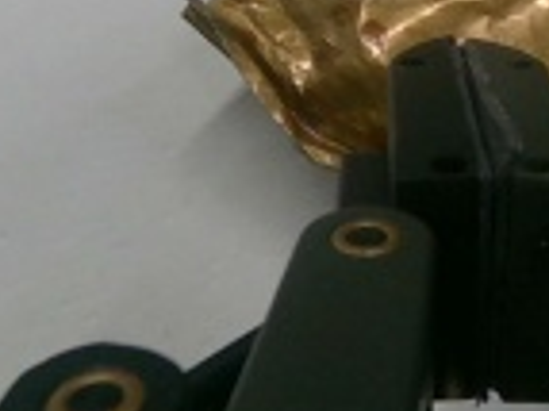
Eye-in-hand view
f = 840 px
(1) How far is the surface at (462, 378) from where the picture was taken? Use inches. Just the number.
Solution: 3
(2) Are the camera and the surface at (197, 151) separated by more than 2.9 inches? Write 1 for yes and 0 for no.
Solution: 1
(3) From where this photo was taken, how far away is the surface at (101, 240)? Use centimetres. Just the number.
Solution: 16
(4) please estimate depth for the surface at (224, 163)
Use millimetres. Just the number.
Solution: 169
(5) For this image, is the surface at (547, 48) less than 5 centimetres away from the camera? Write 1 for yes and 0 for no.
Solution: 0
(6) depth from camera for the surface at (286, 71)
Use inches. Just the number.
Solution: 6
